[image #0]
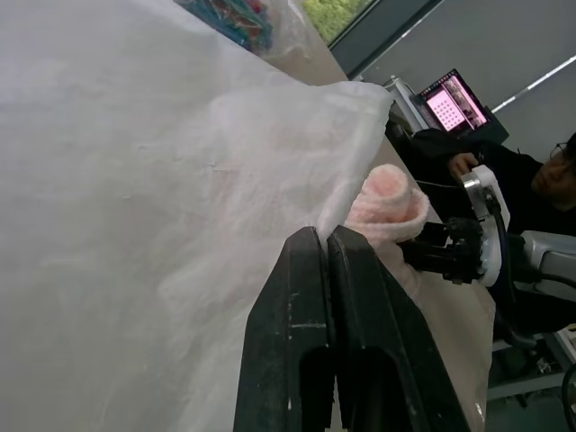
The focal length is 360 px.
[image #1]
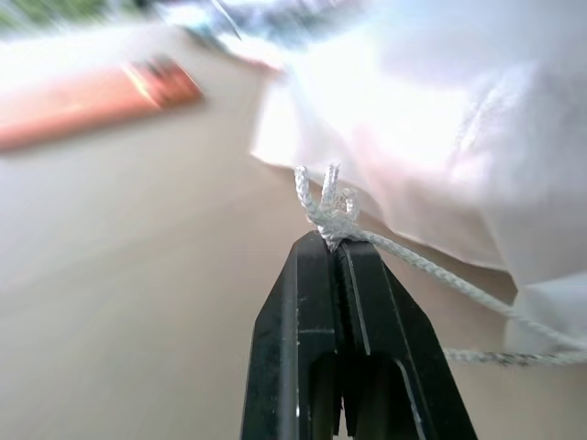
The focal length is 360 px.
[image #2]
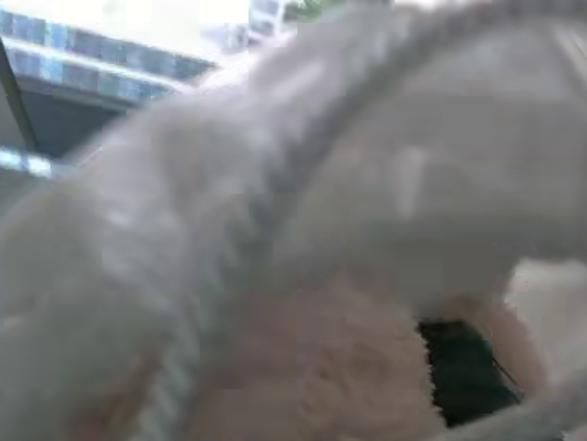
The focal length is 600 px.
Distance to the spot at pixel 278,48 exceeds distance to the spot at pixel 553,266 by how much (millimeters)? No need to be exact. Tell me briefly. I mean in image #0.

Estimated 74mm.

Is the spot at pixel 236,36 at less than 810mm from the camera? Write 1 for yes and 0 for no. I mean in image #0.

1

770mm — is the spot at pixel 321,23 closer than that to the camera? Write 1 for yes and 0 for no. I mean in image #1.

1

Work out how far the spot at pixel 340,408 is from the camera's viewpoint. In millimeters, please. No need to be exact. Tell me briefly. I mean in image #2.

Close to 62mm.

